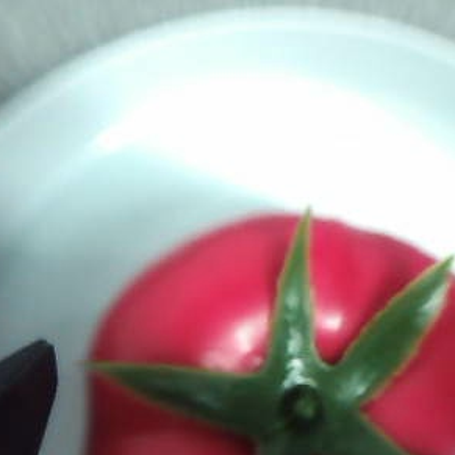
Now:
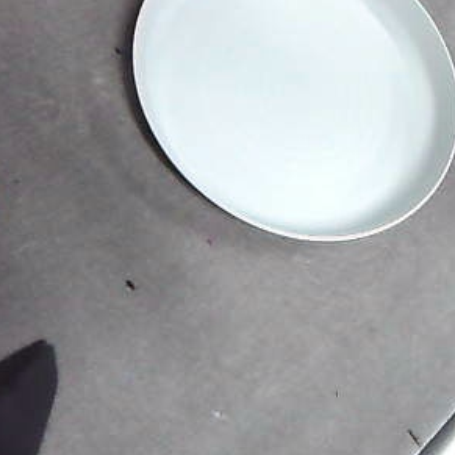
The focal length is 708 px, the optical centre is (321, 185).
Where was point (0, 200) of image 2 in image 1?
out of view
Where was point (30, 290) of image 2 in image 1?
out of view
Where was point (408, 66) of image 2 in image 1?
out of view
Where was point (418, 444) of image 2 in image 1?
out of view
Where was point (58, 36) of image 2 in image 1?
out of view
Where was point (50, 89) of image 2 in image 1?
out of view
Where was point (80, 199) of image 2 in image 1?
out of view
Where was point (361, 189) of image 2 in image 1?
out of view
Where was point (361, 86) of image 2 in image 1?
hidden
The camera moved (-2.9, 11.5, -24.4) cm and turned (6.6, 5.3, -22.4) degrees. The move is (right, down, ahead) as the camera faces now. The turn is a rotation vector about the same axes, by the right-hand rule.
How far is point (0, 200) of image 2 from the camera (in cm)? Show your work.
Same point in image 1: out of view, so can't triangulate
Estimated depth ≈ 32.6 cm
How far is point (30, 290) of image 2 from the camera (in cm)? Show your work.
Same point in image 1: out of view, so can't triangulate
Estimated depth ≈ 31.9 cm
